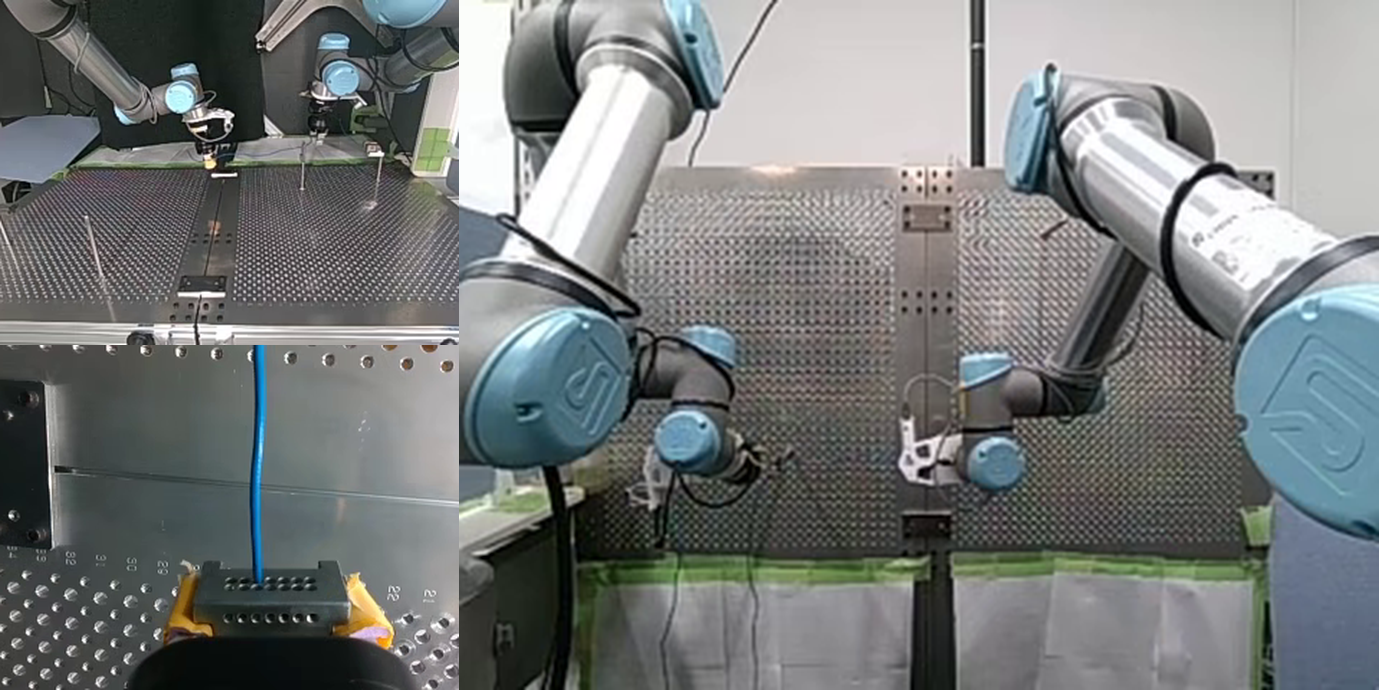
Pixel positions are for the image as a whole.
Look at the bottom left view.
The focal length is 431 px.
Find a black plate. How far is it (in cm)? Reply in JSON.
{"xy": [9, 463], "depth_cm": 26.1}
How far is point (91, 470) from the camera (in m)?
0.26
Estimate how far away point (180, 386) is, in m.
0.24
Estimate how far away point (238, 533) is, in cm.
25.7
